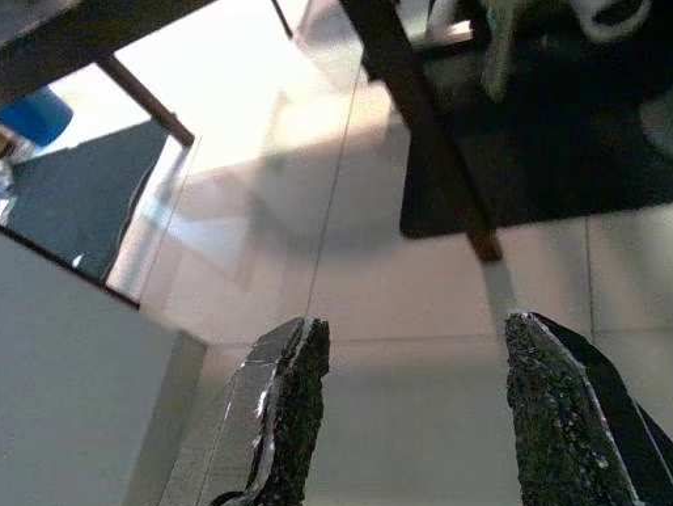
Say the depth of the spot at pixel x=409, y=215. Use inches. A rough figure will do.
40in.
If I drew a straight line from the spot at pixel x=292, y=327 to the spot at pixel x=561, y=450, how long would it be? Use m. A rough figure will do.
0.05m.
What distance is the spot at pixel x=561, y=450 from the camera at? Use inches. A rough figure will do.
3in.
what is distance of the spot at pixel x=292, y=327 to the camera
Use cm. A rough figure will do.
11cm.
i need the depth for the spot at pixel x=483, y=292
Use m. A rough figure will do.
0.86m.
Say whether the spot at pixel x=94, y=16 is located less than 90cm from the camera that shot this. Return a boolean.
True
